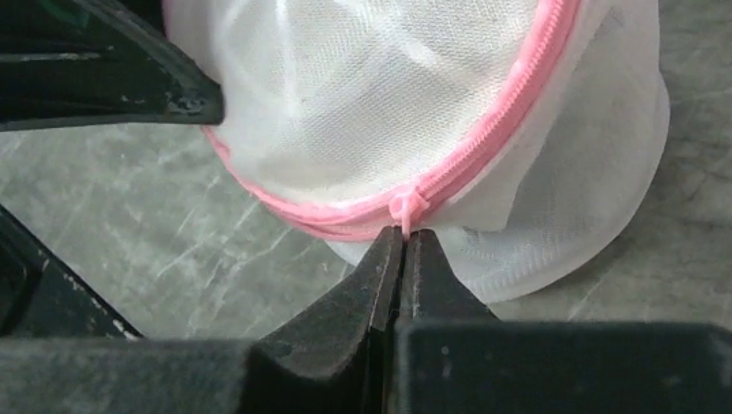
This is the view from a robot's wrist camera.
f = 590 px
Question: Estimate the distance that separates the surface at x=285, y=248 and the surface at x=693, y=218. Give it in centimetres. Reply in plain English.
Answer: The distance is about 19.9 centimetres.

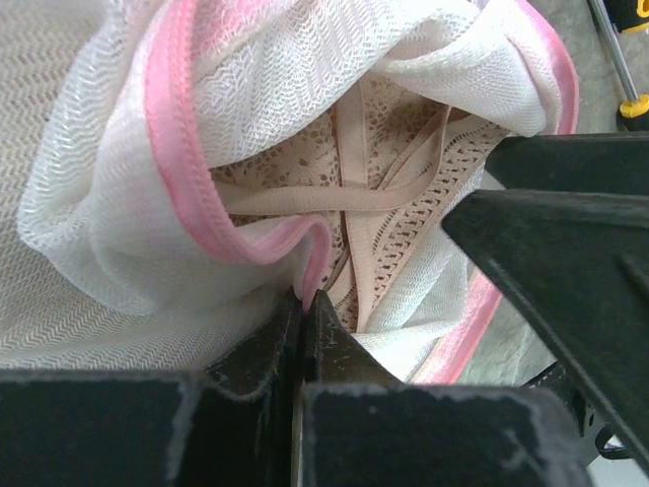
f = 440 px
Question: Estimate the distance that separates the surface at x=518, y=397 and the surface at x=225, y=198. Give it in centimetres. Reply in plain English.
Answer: The distance is about 9.5 centimetres.

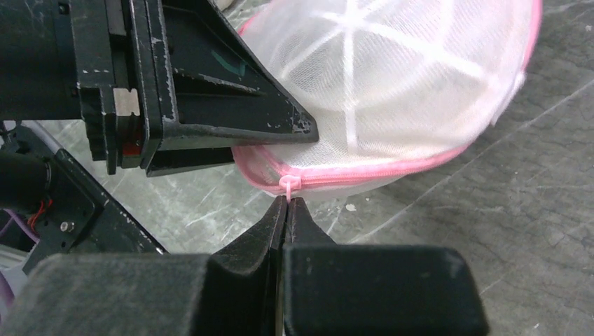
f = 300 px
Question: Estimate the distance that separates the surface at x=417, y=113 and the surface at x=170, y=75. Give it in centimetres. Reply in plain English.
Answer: The distance is about 10.5 centimetres.

